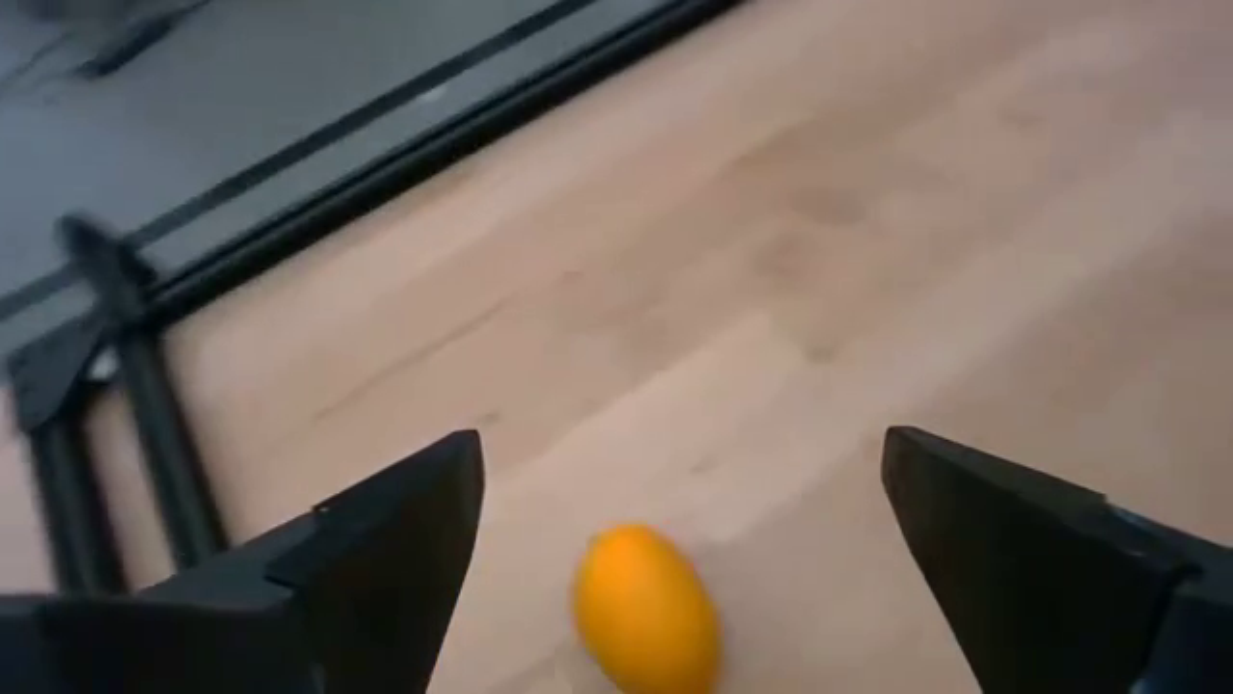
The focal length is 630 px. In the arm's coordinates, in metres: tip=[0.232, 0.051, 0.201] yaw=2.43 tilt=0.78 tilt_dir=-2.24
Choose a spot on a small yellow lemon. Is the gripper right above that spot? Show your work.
Small yellow lemon: at (644, 610)
Spot straight below the gripper: (667, 564)
Gap right in the picture ~ -0.010 m
Gap up in the picture ~ -0.018 m
Picture right, in the arm's axes = (cos(yaw), sin(yaw)) = (cos(2.43), sin(2.43)) = (-0.757, 0.653)
Picture up, in the arm's axes = (-sin(yaw), cos(yaw)) = (-0.653, -0.757)
Move = gap right * picture right + gap up * picture up = -0.010 * (-0.757, 0.653) + (-0.018) * (-0.653, -0.757) = (0.019, 0.007) m
Goal = tip + move = (0.232, 0.051) + (0.019, 0.007) = (0.251, 0.058) m
Distance to move = sqrt(0.019**2 + 0.007**2) = 0.02025 m
Lined up (within 0.02 m)? 0.02025 >= 0.02, so no
